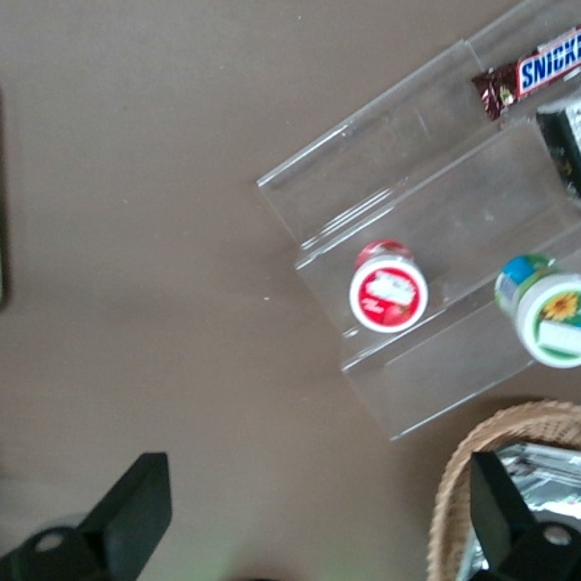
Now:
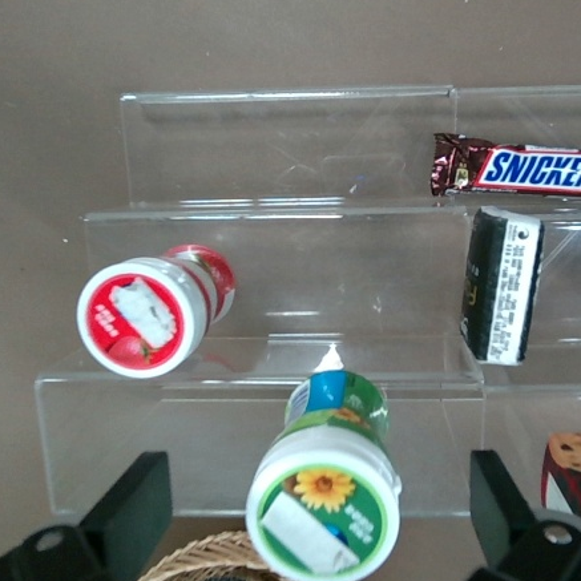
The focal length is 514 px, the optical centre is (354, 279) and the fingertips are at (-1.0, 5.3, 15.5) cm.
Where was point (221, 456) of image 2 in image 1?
[470, 352]
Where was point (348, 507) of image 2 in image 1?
[580, 309]
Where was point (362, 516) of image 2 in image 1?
out of view
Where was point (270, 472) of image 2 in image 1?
[529, 316]
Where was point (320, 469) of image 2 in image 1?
[553, 298]
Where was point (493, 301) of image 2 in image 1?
out of view
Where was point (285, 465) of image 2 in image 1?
[534, 308]
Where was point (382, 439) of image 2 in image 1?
[571, 271]
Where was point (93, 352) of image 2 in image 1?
[375, 328]
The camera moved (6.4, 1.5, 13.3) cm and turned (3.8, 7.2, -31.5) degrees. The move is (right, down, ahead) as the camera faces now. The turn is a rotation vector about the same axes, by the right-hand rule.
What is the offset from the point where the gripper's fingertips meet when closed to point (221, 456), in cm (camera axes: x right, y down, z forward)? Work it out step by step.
Same point in image 1: (470, 352)
Lens distortion: small
Corrected for the turn = (470, 352) rotated by (-3.8, -7.2, 31.5) degrees = (344, 417)
Disparity in x = 344 − 221 = 123 px
Pixels from centre = 344 − 354 = -10 px
Depth = (focal length × move right − pixels from centre × move ahead) ÷ disparity = (514 × 6.4 − (-10) × 13.3) ÷ 123 = (3289.6 − (-133)) ÷ 123 = 3422.6 ÷ 123 = 27.8 cm
Right of the camera = (x − centre x) × depth ÷ focal length = (221 − 354) × 27.8 ÷ 514 = -7.2 cm
Down from the camera = (y − centre y) × depth ÷ focal length = (456 − 279) × 27.8 ÷ 514 = 9.6 cm
From the fingertips = (right, down, depth) − fingertips = (-7.2, 9.6, 27.8) − (-1.0, 5.3, 15.5) = (-6.2, 4.3, 12.3) cm
If I closed now, would that point be between the fingertips? no
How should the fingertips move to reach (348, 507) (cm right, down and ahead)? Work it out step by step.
Same point in image 1: (580, 309)
Lens distortion: small
Corrected for the turn = (580, 309) rotated by (-3.8, -7.2, 31.5) degrees = (456, 434)
Disparity in x = 456 − 348 = 108 px
Pixels from centre = 456 − 354 = 102 px
Depth = (focal length × move right − pixels from centre × move ahead) ÷ disparity = (514 × 6.4 − 102 × 13.3) ÷ 108 = (3289.6 − 1356.6) ÷ 108 = 1933 ÷ 108 = 17.9 cm
Right of the camera = (x − centre x) × depth ÷ focal length = (348 − 354) × 17.9 ÷ 514 = -0.2 cm
Down from the camera = (y − centre y) × depth ÷ focal length = (507 − 279) × 17.9 ÷ 514 = 7.9 cm
From the fingertips = (right, down, depth) − fingertips = (-0.2, 7.9, 17.9) − (-1.0, 5.3, 15.5) = (0.8, 2.6, 2.4) cm
If I closed now, would that point be between the fingertips? no
